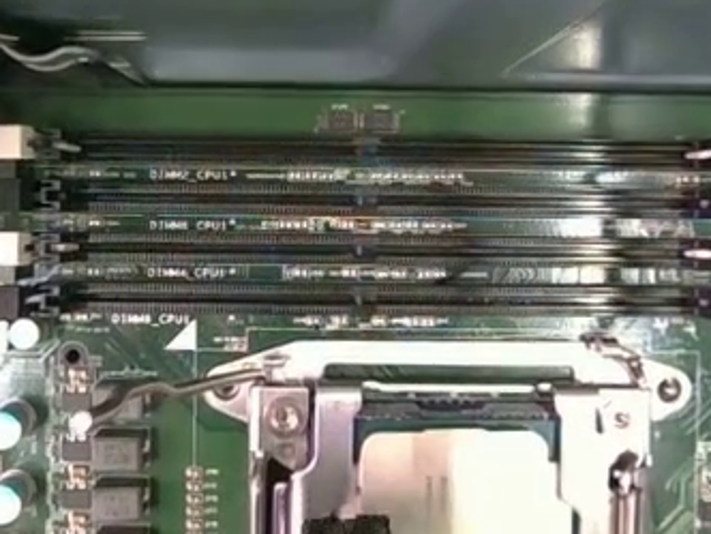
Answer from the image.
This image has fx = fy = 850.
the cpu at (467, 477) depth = 0.177 metres
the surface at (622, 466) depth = 0.182 metres
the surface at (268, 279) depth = 0.178 metres
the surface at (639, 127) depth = 0.182 metres
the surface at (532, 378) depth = 0.183 metres
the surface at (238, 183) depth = 0.176 metres
